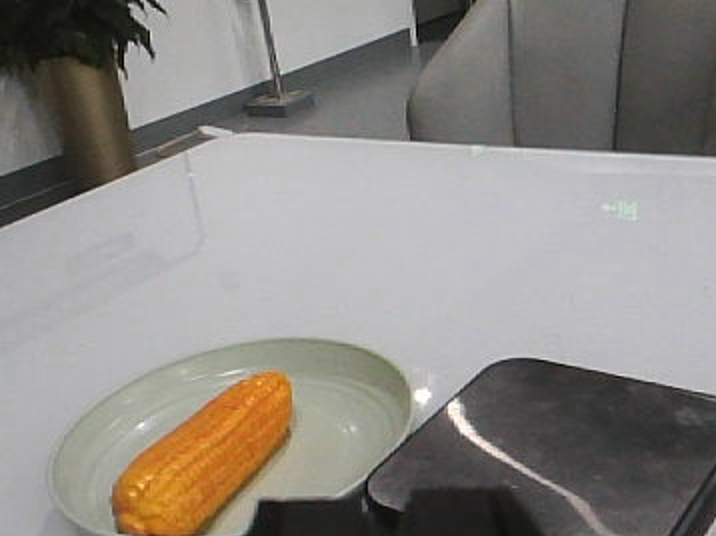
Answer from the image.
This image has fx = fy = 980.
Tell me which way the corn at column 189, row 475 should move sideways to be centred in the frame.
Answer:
right
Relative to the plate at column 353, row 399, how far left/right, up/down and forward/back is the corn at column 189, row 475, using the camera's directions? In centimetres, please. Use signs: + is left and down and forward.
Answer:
7.7, 2.5, -10.3
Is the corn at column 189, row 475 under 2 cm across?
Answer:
Nope
